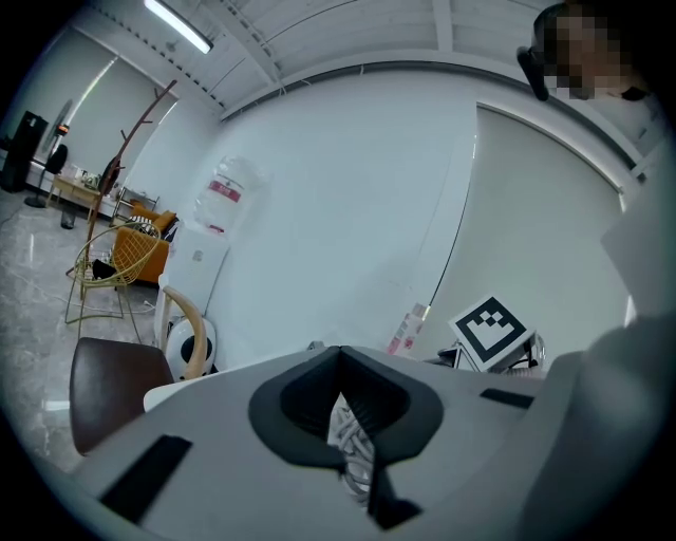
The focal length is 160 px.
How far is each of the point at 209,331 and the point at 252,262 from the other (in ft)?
1.659

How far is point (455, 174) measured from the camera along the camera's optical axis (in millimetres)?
493

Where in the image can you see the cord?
[353, 440]

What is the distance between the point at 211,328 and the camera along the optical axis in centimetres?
78.2

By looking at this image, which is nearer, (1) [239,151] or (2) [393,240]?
(2) [393,240]

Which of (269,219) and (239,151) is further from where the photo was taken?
(239,151)

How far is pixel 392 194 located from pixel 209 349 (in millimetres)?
1212

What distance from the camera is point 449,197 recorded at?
49.2 cm

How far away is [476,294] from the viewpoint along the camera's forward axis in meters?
0.530

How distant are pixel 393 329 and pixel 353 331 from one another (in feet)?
0.444

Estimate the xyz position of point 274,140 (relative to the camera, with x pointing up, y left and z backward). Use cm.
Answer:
(104.3, 51.6, -102.1)

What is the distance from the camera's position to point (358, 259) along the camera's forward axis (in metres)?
0.578

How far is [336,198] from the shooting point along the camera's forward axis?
672 millimetres

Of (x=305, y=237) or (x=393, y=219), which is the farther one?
(x=305, y=237)

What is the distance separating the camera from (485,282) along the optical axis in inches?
20.61

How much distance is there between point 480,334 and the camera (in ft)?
0.379

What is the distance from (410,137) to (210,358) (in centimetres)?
158.6

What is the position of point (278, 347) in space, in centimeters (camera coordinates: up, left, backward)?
(-33.4, 25.9, -62.6)
